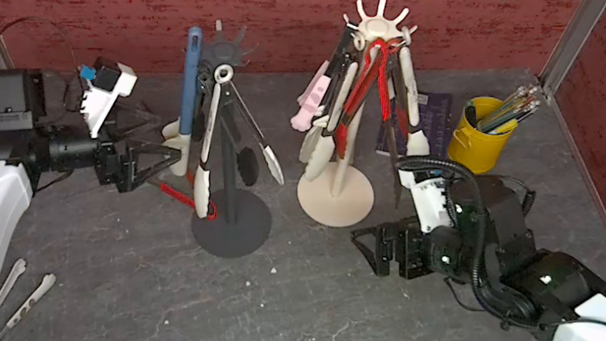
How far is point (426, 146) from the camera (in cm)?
82.4
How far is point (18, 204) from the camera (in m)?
0.570
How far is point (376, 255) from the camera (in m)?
0.694
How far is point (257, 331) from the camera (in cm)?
88.7
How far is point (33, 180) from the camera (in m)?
0.612
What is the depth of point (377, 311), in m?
0.908
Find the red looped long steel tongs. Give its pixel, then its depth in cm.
(388, 49), 72.3 cm
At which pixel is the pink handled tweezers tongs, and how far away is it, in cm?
(310, 104), 80.0 cm
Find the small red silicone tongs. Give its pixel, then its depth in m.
(381, 46), 0.704 m
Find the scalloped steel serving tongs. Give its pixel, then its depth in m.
(319, 142), 0.822 m
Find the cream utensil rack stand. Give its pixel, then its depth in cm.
(335, 196), 103.8 cm
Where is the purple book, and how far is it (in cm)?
(436, 113), 116.0 cm
